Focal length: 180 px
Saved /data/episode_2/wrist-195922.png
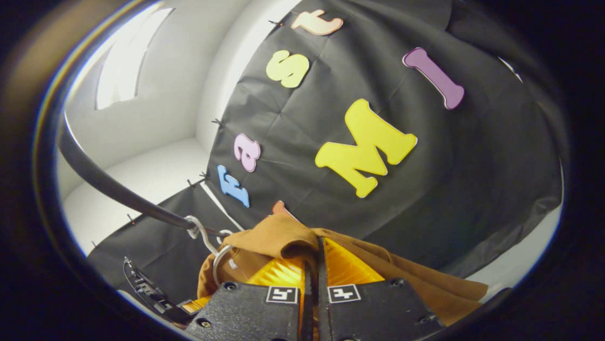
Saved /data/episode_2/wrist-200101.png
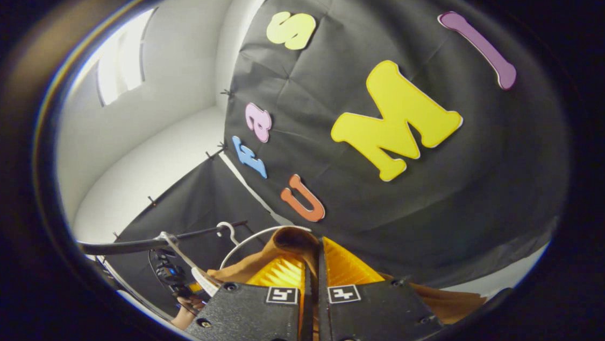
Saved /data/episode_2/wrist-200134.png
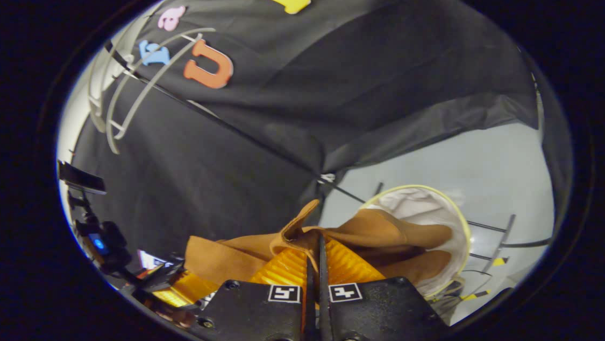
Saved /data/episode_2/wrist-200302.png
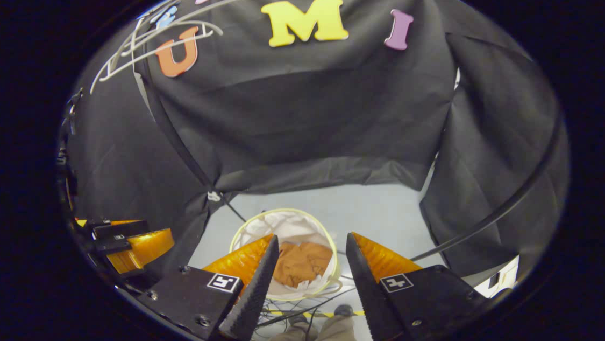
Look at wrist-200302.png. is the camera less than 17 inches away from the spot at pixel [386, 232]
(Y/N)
N
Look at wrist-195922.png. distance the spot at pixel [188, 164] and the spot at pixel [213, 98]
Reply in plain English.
A straight line from the spot at pixel [188, 164] to the spot at pixel [213, 98] would be 36.7 inches long.
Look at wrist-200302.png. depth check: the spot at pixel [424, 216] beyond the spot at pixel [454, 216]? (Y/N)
Y
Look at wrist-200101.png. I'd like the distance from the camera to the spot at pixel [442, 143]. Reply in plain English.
The spot at pixel [442, 143] is at a depth of 13.5 inches.
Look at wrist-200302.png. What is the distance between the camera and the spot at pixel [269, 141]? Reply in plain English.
The range from the camera to the spot at pixel [269, 141] is 36.9 inches.
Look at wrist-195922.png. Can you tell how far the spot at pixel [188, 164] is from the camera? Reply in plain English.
The spot at pixel [188, 164] sits 70.8 inches from the camera.
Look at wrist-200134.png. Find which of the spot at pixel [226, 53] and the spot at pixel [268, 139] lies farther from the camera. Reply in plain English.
Of the spot at pixel [226, 53] and the spot at pixel [268, 139], the camera is farther from the spot at pixel [268, 139].
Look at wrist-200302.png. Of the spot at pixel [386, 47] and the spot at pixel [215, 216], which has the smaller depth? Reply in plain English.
Of the spot at pixel [386, 47] and the spot at pixel [215, 216], the shallower in depth is the spot at pixel [386, 47].
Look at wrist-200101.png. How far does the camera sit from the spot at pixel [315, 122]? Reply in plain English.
Relative to the camera, the spot at pixel [315, 122] sits at a depth of 23.6 inches.
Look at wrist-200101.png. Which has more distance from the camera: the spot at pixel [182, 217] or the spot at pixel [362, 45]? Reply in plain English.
Comparing the spot at pixel [362, 45] with the spot at pixel [182, 217], the object at greater depth is the spot at pixel [182, 217].
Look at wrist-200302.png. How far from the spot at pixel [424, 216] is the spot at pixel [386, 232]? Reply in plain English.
The 3D distance between the spot at pixel [386, 232] and the spot at pixel [424, 216] comes to 11.2 inches.
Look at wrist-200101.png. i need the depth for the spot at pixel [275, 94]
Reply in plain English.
The photo places the spot at pixel [275, 94] at a depth of 25.9 inches.
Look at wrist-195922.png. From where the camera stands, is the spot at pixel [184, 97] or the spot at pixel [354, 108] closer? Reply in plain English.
Comparing the spot at pixel [184, 97] and the spot at pixel [354, 108], the smaller distance from the camera belongs to the spot at pixel [354, 108].
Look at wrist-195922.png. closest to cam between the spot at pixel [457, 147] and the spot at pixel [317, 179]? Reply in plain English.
Looking at the spot at pixel [457, 147] and the spot at pixel [317, 179], the camera sits closer to the spot at pixel [457, 147].
